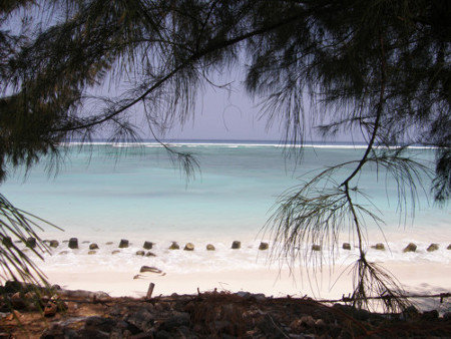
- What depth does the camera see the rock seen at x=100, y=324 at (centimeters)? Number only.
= 442.2
